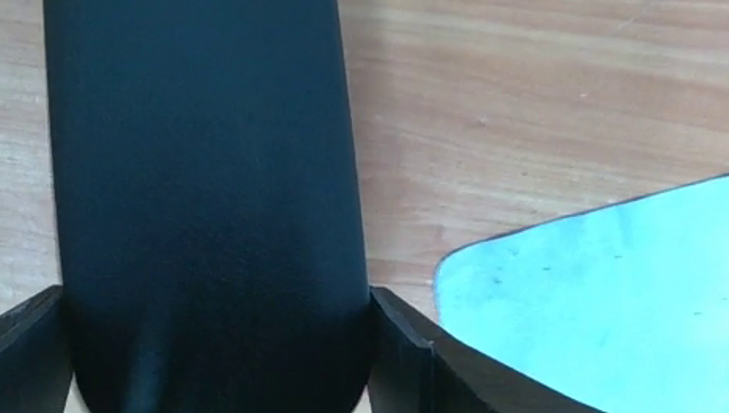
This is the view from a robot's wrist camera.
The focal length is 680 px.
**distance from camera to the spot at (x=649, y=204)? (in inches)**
approx. 8.0 in

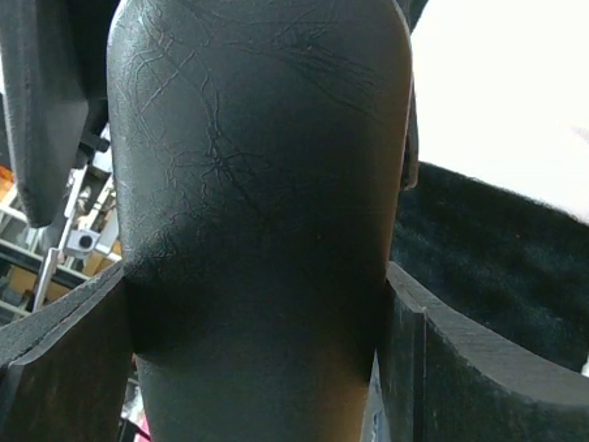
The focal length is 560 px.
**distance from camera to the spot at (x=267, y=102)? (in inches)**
approx. 3.9 in

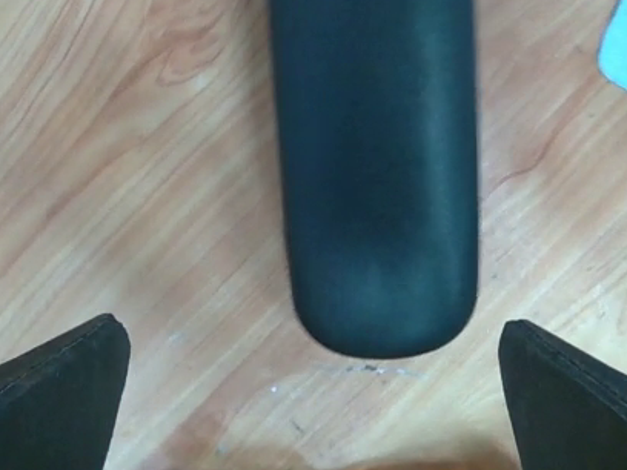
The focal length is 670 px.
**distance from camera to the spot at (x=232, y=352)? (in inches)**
approx. 9.3 in

